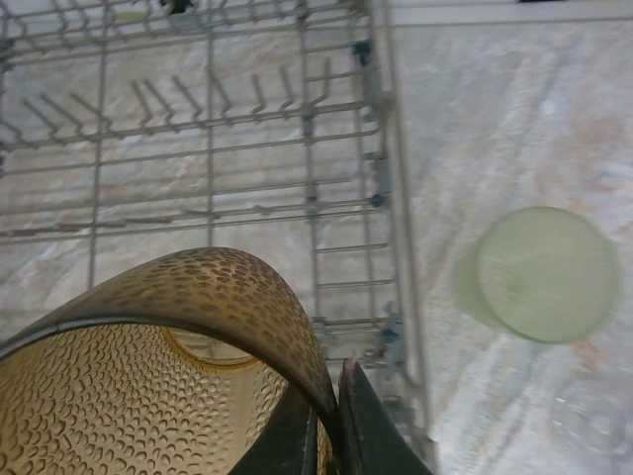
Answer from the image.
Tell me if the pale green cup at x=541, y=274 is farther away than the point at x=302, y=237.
no
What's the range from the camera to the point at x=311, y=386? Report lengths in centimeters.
7.4 cm
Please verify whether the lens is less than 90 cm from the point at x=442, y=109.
yes
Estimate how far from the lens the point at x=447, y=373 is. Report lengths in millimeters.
319 mm
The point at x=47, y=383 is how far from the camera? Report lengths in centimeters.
9.7 cm
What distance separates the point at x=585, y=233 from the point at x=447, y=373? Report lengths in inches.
6.2 in
